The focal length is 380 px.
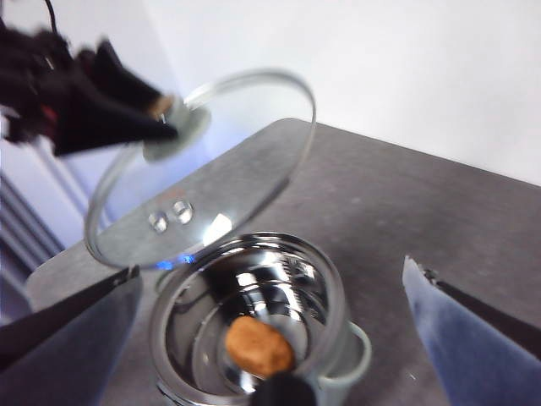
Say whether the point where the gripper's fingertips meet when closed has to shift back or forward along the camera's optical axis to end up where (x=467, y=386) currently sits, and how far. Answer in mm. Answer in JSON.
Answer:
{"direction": "back", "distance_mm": 35}

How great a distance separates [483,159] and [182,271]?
582 mm

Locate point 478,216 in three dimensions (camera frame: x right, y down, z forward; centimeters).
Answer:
(33.6, 2.4, 64.1)

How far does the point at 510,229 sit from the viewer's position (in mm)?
604

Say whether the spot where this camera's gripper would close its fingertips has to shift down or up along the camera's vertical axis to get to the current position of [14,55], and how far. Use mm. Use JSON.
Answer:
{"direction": "up", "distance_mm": 134}

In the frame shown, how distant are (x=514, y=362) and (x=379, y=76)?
789mm

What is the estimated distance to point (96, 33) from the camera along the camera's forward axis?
4.036 ft

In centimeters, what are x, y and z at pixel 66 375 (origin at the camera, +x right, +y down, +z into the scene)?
(-4.8, 4.0, 8.8)

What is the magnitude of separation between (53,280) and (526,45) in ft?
3.014

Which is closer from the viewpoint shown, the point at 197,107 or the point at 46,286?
the point at 197,107

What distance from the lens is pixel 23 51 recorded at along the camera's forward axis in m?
0.286

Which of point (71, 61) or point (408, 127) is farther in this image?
point (408, 127)

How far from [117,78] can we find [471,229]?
56.0 cm

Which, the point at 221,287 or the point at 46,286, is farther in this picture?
the point at 46,286

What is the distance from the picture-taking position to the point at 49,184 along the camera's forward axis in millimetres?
1303

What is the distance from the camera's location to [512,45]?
578mm

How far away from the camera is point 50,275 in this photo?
0.771m

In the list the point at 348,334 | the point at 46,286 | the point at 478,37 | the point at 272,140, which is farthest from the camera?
the point at 272,140

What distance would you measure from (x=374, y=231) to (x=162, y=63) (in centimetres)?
109.5

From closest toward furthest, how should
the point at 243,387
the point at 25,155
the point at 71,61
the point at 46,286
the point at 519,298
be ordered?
the point at 71,61 < the point at 243,387 < the point at 519,298 < the point at 46,286 < the point at 25,155

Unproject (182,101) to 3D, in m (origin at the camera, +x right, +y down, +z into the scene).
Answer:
(-0.084, -0.089, 0.339)

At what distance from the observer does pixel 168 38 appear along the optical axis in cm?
138.2

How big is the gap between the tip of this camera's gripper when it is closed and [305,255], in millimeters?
365

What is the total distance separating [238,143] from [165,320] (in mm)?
623

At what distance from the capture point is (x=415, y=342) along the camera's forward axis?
50.6 centimetres

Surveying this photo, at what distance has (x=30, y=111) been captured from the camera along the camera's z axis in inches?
11.50

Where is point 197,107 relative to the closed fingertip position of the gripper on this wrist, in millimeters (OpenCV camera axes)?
(-76, -115, 229)
